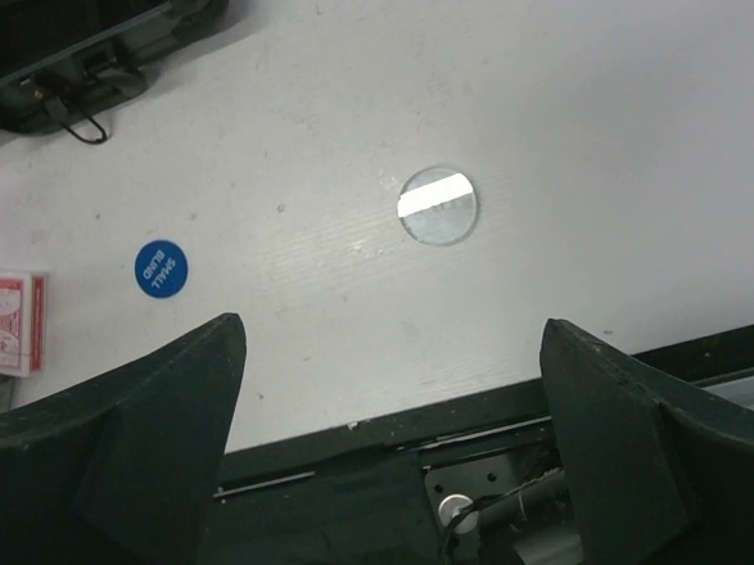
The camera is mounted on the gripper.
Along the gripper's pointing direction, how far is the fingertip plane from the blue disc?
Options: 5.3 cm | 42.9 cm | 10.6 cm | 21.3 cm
21.3 cm
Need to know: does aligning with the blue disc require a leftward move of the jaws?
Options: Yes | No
Yes
